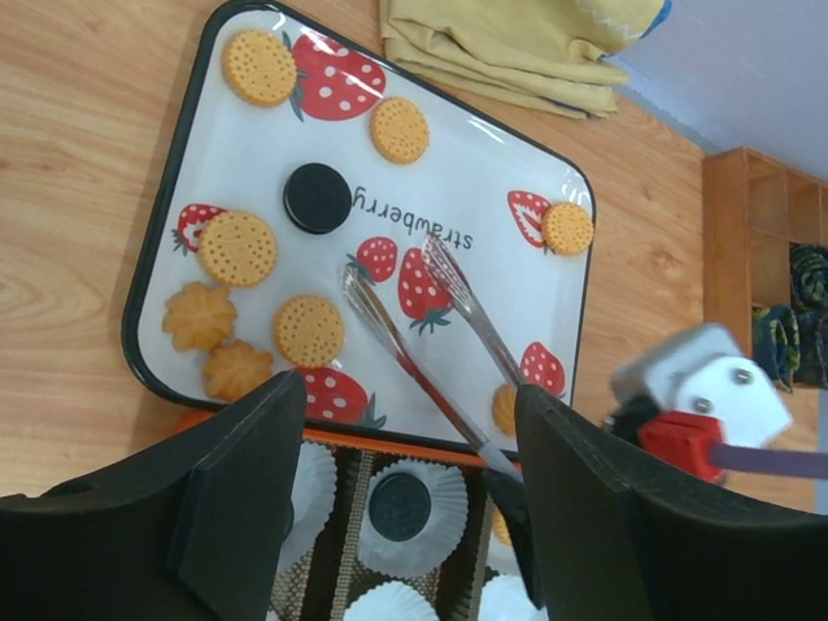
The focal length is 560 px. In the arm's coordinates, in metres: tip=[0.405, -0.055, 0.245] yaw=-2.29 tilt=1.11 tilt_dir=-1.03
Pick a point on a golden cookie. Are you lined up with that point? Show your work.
Golden cookie: pixel (399, 124)
Going straight down, the gripper lands at: (213, 392)
Offset right in the picture ≈ 0.117 m
Offset up in the picture ≈ 0.199 m
Picture right, in the arm's axes = (cos(yaw), sin(yaw)) = (cos(-2.29), sin(-2.29)) = (-0.659, -0.752)
Picture up, in the arm's axes = (-sin(yaw), cos(yaw)) = (0.752, -0.659)
Move = offset right × picture right + offset up × picture up = 0.117 × (-0.659, -0.752) + 0.199 × (0.752, -0.659) = (0.073, -0.219) m
New position = tip + move = (0.405, -0.055) + (0.073, -0.219) = (0.478, -0.274) m
Length of the move = √(0.073² + (-0.219)²) = 0.231 m
Lined up (within 0.02 m)? 0.231 ≥ 0.02, so no
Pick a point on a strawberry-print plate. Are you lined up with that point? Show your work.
Strawberry-print plate: pixel (475, 194)
Going straight down, the gripper lands at: (213, 392)
Offset right in the picture ≈ 0.195 m
Offset up in the picture ≈ 0.164 m
Picture right, in the arm's axes = (cos(yaw), sin(yaw)) = (cos(-2.29), sin(-2.29)) = (-0.659, -0.752)
Picture up, in the arm's axes = (-sin(yaw), cos(yaw)) = (0.752, -0.659)
Move = offset right × picture right + offset up × picture up = 0.195 × (-0.659, -0.752) + 0.164 × (0.752, -0.659) = (-0.005, -0.255) m
New position = tip + move = (0.405, -0.055) + (-0.005, -0.255) = (0.400, -0.310) m
Length of the move = √((-0.005)² + (-0.255)²) = 0.255 m
Lined up (within 0.02 m)? 0.255 ≥ 0.02, so no
